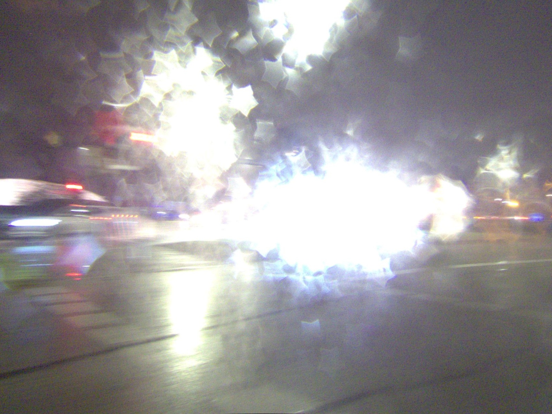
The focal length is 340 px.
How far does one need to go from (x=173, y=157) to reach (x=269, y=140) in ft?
188

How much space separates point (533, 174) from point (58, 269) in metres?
29.0

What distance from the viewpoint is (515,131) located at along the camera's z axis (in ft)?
53.3

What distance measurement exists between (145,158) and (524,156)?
88.7ft

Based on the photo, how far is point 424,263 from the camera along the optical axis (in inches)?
337

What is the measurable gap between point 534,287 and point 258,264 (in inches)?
216

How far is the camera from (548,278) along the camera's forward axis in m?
7.11

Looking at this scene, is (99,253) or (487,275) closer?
(487,275)

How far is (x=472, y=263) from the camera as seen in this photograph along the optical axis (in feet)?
28.7

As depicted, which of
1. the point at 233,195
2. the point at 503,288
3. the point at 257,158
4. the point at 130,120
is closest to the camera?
the point at 503,288

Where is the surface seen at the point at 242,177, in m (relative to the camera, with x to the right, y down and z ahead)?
(-1.26, -1.04, 12.56)

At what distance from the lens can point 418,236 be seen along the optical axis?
45.8 feet

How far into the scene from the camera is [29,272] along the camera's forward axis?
6.52 metres

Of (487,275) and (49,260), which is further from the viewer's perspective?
(49,260)

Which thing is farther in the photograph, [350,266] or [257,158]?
[257,158]

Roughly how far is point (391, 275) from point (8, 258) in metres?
8.91

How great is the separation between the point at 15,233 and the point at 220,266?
17.1m

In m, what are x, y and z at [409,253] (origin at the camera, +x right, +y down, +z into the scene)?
(4.05, 1.37, 10.44)

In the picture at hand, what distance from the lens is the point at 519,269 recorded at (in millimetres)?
8271

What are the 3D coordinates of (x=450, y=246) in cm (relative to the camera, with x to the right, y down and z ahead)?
(618, 134, 1225)

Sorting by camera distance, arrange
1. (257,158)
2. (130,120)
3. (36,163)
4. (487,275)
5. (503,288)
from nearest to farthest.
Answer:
(503,288), (487,275), (130,120), (257,158), (36,163)

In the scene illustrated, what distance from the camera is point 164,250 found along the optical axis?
33.8 feet

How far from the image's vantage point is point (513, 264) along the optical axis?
340 inches
